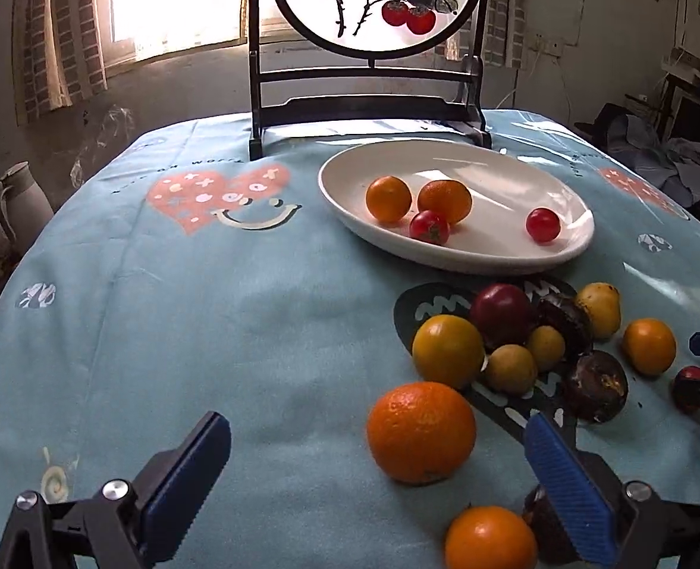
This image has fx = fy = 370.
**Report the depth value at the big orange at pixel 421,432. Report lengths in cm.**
Approx. 12.6 cm

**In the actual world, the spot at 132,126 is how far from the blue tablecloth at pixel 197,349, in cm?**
Approx. 104.0 cm

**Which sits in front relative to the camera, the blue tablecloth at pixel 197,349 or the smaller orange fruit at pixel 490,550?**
The smaller orange fruit

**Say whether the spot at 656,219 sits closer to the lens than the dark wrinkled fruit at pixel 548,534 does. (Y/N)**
N

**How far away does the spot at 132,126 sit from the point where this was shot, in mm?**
Approx. 894 mm

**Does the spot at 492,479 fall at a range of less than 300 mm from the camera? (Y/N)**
Y

